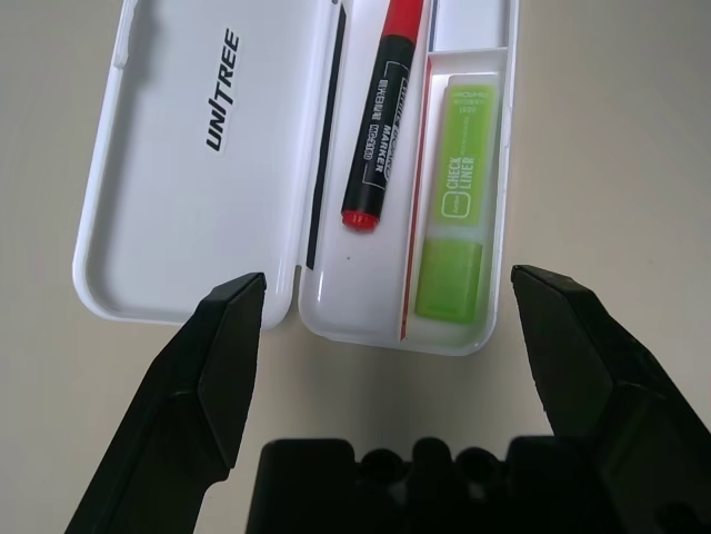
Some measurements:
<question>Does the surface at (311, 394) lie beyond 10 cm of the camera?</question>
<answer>Yes.</answer>
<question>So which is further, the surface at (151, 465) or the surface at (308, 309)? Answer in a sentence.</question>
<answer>Out of the surface at (151, 465) and the surface at (308, 309), the one further from the camera is the surface at (308, 309).</answer>
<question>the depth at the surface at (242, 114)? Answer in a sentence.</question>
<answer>Along the camera's viewing axis, the surface at (242, 114) is 18.8 cm out.</answer>
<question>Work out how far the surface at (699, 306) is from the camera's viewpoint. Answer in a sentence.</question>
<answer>The surface at (699, 306) lies at roughly 17.0 cm from the camera.</answer>
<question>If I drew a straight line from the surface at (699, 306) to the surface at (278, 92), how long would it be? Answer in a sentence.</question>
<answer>Taking depth into account, the surface at (699, 306) and the surface at (278, 92) are 19.7 cm apart.</answer>
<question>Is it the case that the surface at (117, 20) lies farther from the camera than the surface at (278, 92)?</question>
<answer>Yes.</answer>
